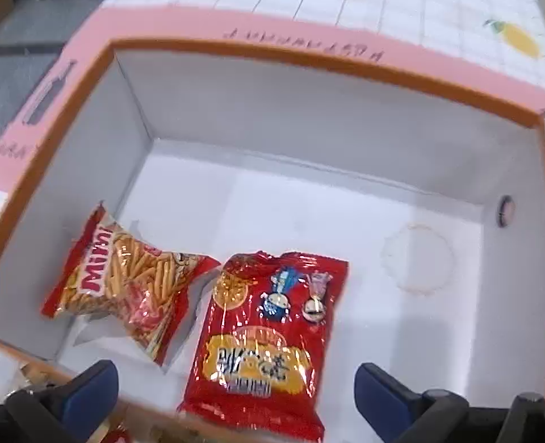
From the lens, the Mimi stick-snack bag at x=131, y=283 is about 24.8 centimeters away.
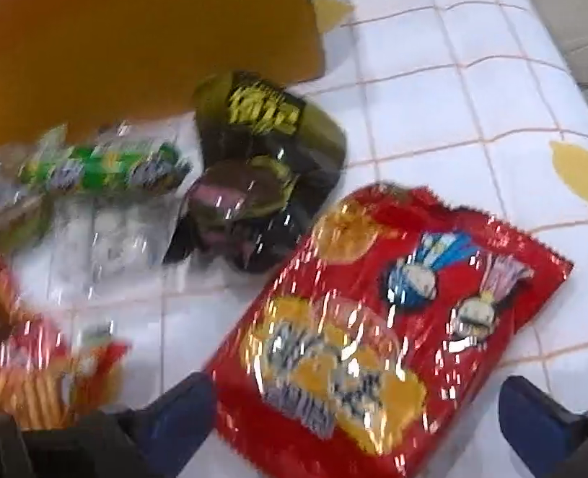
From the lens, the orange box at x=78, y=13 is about 21.2 centimeters away.
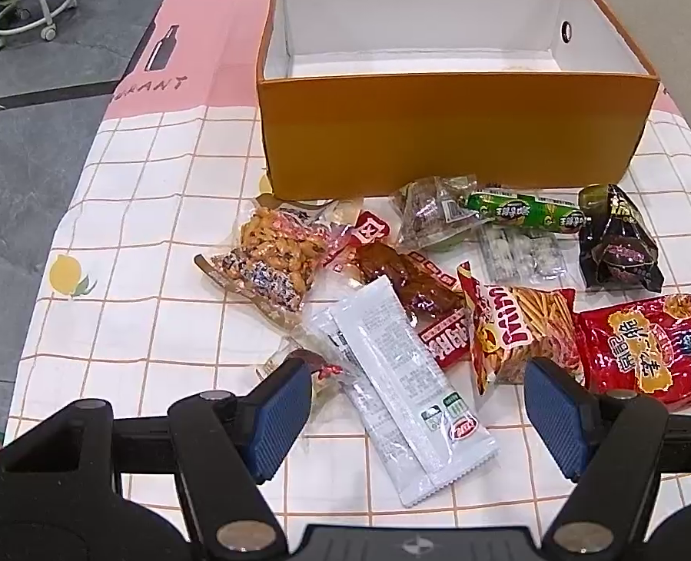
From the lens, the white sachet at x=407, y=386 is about 33.3 centimeters away.
